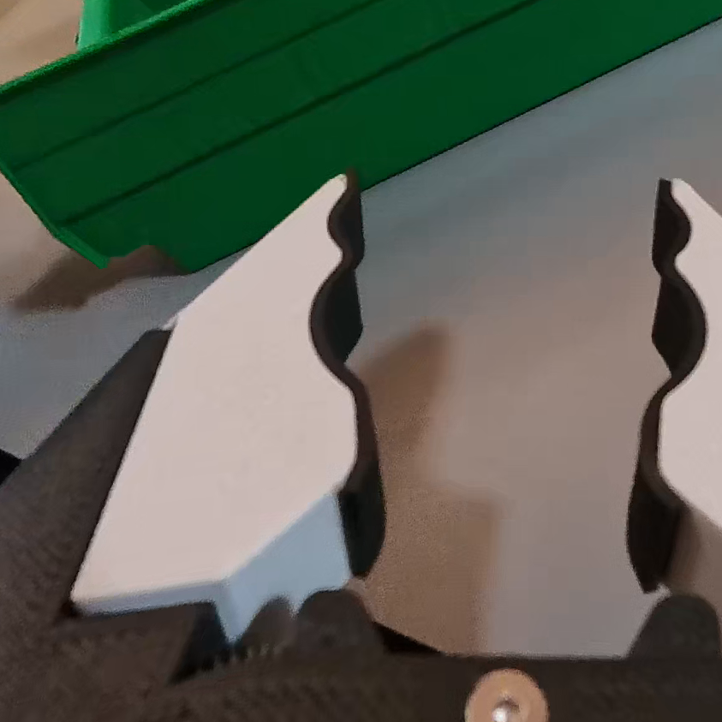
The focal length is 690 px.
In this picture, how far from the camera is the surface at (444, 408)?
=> 0.216 m
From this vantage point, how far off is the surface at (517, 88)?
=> 0.244 m
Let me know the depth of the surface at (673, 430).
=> 0.074 m
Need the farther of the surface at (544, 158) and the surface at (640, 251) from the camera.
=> the surface at (544, 158)
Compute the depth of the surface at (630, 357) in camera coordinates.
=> 0.194 m
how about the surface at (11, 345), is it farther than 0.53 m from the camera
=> no
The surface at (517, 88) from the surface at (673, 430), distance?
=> 0.204 m
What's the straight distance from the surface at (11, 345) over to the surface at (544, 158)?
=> 0.228 m
